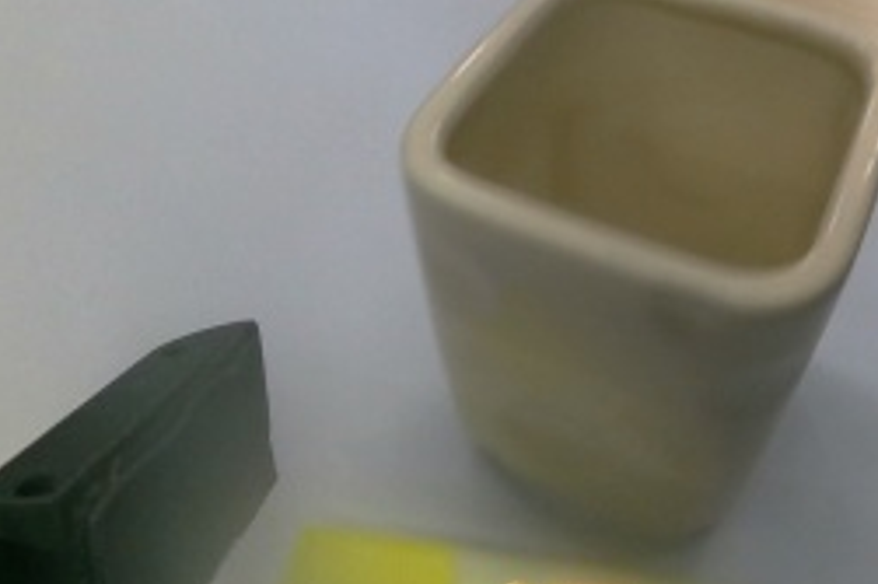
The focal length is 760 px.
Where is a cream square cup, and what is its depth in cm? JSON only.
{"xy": [648, 148], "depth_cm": 19.8}
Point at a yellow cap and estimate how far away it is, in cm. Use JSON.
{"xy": [369, 582], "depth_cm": 18.2}
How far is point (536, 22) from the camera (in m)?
0.166
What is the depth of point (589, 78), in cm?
18.7
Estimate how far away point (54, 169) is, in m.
0.283
